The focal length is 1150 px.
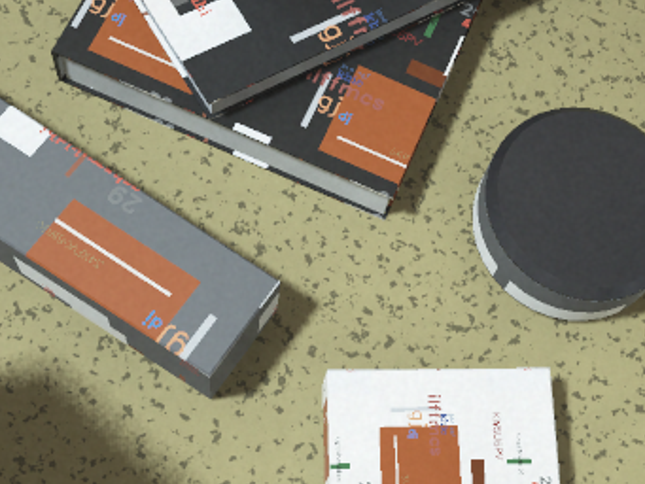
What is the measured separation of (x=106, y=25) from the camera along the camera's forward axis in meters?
0.477

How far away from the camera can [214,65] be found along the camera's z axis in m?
0.459

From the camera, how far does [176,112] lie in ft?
1.567

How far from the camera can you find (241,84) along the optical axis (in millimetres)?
457

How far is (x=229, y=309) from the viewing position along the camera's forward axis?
1.394 feet
